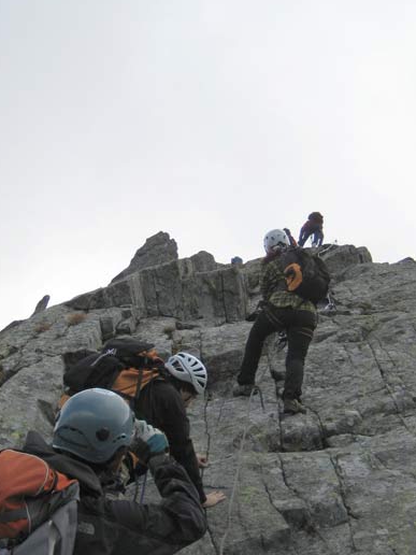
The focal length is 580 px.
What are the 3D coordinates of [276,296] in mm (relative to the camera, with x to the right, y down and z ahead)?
(1476, 415, 12344)

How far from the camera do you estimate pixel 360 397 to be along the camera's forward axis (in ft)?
38.4

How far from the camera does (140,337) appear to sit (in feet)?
56.7

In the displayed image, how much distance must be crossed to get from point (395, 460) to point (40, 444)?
6.69m

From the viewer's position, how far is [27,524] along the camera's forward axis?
353 centimetres

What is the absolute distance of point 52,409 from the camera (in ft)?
38.8

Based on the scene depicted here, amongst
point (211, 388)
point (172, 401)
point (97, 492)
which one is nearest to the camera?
point (97, 492)

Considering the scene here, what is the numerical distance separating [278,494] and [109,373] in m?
3.25

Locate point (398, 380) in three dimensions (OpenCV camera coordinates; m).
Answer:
(4.02, 2.18, 12.07)

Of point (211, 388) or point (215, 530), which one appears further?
point (211, 388)

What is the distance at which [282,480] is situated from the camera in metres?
8.86

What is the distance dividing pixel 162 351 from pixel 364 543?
28.3 ft

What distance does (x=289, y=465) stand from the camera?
30.4 ft

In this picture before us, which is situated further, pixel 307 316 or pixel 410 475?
pixel 307 316

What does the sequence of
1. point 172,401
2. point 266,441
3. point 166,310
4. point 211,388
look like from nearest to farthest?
point 172,401, point 266,441, point 211,388, point 166,310

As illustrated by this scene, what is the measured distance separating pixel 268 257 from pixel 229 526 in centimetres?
689

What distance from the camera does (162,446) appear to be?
218 inches

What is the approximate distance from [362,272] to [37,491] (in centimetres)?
2052

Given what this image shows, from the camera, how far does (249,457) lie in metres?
9.74

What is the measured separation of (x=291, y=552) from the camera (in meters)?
7.42

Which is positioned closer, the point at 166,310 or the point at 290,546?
the point at 290,546

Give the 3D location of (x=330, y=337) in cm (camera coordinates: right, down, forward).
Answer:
(318, 156, 1490)

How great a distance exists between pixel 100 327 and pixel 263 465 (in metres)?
9.75
